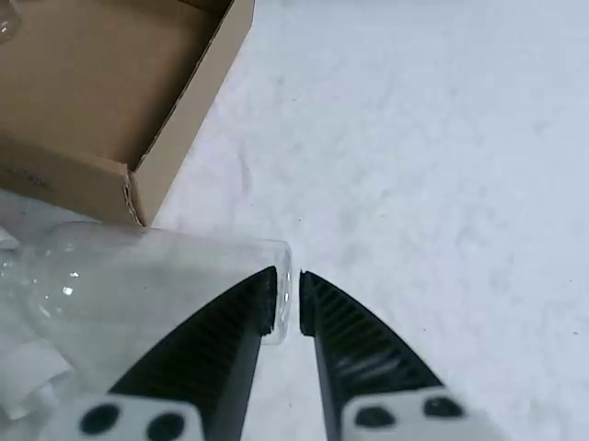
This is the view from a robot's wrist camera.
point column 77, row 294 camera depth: 17.4 centimeters
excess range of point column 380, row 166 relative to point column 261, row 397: 6.6 centimeters
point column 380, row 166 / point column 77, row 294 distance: 16.6 centimeters
